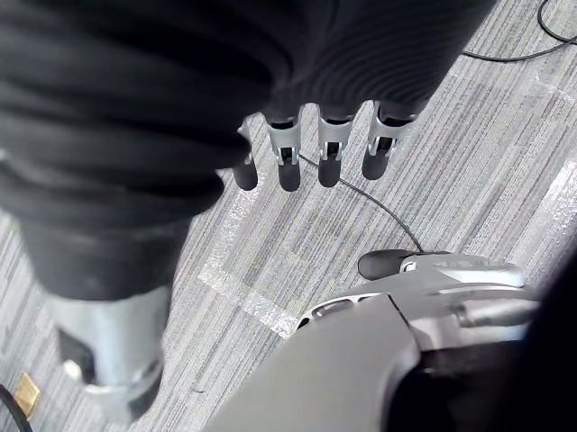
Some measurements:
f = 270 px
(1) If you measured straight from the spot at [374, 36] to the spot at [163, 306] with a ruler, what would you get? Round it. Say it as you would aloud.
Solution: eight centimetres
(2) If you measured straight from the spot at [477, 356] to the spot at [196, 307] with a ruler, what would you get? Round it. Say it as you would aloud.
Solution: sixty-three centimetres
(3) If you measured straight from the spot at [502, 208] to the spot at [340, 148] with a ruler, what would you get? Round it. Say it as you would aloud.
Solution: fifty-one centimetres
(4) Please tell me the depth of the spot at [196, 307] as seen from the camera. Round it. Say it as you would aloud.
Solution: sixty-six centimetres
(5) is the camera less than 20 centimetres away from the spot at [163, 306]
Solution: yes
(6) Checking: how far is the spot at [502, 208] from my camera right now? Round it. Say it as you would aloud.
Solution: fifty-one centimetres
